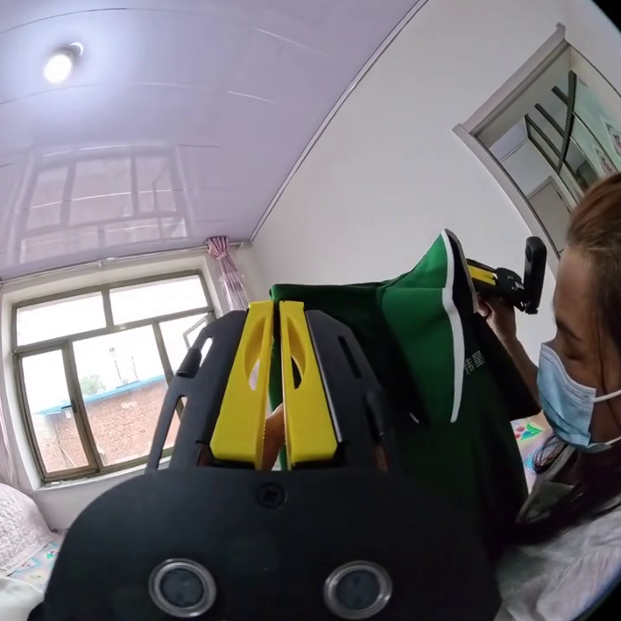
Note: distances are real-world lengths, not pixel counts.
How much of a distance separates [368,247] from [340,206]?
1.560ft

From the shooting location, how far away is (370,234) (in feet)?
6.30

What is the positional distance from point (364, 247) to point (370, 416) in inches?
79.90

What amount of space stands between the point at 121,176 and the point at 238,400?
2361 millimetres

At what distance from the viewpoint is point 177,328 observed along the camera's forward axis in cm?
259.7

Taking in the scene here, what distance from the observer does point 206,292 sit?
2857 mm

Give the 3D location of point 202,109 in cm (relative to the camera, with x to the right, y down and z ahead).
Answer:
(-76.1, -151.1, 135.7)

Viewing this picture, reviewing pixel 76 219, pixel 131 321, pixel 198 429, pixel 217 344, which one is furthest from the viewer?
pixel 131 321

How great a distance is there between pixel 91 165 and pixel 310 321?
2290 mm

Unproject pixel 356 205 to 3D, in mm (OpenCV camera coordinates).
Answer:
(404, -878, 1966)

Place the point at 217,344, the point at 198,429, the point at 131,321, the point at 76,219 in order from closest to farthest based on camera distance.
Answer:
the point at 198,429 → the point at 217,344 → the point at 76,219 → the point at 131,321

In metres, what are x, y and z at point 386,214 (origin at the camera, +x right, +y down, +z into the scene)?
(0.602, -0.737, 1.796)

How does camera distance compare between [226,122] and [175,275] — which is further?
[175,275]

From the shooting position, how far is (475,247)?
138.4 centimetres

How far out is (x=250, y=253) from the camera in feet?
10.33

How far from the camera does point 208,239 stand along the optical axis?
9.097ft

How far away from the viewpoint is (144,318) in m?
2.45

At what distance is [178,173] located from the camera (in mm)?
1789

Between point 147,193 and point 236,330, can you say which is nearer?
point 236,330

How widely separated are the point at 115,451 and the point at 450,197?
3.77m

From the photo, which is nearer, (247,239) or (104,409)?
(104,409)

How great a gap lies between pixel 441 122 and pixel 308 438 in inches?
82.28

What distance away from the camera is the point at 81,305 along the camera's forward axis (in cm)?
211.4
